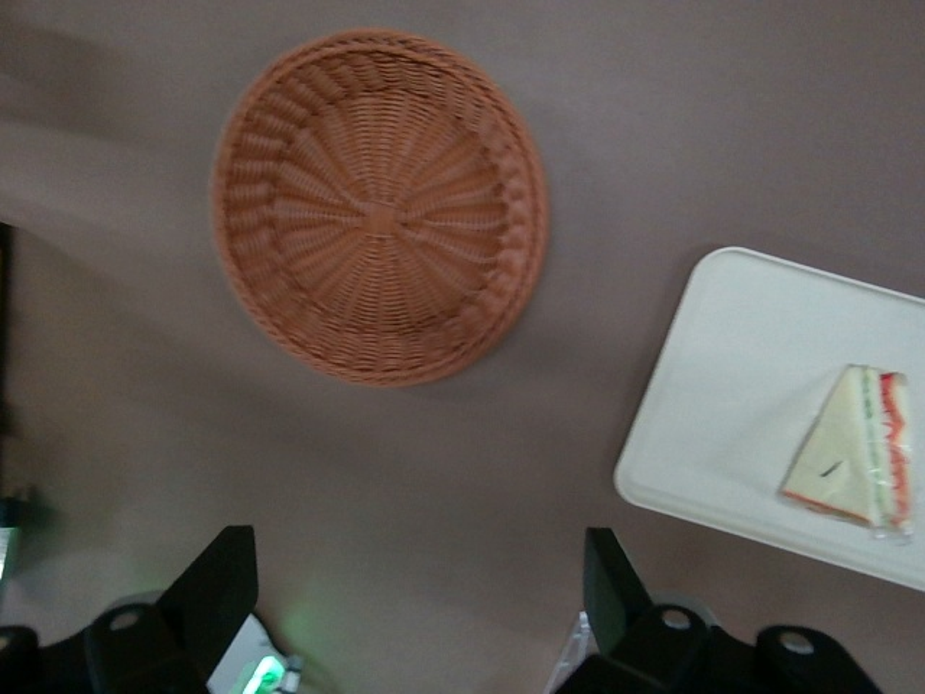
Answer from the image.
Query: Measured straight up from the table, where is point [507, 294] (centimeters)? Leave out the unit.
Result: 4.8
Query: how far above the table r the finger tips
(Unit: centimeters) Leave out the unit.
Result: 38.4
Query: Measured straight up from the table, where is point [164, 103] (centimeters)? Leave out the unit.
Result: 0.0
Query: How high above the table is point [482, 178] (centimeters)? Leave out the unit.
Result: 1.5
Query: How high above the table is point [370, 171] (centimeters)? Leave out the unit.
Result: 1.8
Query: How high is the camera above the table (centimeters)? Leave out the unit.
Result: 52.5
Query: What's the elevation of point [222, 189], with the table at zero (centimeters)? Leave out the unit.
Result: 5.3
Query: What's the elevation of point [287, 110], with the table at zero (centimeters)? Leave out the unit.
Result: 3.1
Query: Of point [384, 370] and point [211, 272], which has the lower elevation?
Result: point [211, 272]
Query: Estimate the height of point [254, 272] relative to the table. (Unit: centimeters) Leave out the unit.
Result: 3.6
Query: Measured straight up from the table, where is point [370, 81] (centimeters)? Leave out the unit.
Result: 2.4
